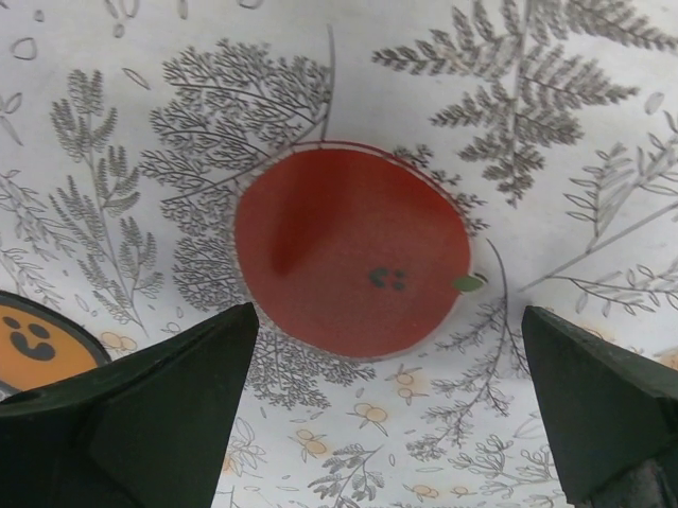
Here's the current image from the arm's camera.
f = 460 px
### How far away from the viewer does the black-and-orange coaster @ 22,347 sit? Measure in cm. Return JSON.
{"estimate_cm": 21.2}

### Quick check: how far is the red coaster @ 353,249 from the black-and-orange coaster @ 22,347? Measure in cm. Return JSON.
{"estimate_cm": 18.0}

### open gripper how much for the red coaster @ 353,249? Measure in cm. Return JSON.
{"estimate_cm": 7.6}

### Tell me the distance between the camera and the red coaster @ 353,249. Measure in cm. Return JSON.
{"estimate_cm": 14.6}

